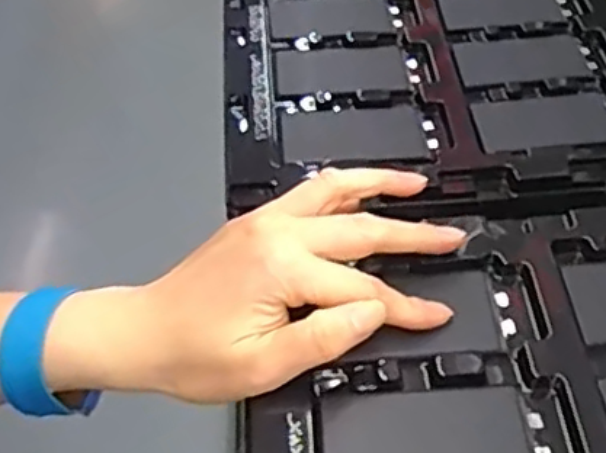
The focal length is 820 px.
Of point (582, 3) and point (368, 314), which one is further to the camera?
point (582, 3)

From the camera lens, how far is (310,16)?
1.839 feet

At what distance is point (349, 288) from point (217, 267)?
0.06 metres

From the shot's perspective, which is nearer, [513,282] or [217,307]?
[217,307]

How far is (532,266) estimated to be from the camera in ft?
1.26

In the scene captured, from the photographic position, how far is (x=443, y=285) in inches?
15.13

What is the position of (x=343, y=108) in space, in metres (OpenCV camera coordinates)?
(0.025, -0.072, 0.497)

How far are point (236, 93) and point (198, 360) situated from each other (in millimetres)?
212

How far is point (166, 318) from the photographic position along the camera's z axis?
0.36 meters

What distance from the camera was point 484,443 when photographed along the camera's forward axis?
337 millimetres

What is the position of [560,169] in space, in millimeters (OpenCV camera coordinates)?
(147, -32, 459)

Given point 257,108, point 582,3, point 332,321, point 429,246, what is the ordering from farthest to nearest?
point 582,3 > point 257,108 > point 429,246 > point 332,321

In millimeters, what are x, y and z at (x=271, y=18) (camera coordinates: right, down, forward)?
(-22, -143, 553)

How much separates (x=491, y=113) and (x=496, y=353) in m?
0.18

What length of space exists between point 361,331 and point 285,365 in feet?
0.11

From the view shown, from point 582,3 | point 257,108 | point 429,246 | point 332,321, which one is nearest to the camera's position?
point 332,321

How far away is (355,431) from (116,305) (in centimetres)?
11.8

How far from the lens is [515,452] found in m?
0.34

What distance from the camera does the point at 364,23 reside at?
0.55 metres

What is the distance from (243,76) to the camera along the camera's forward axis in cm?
51.0

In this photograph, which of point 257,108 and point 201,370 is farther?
point 257,108

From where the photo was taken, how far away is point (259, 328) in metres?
0.34

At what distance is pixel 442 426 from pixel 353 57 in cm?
27.0
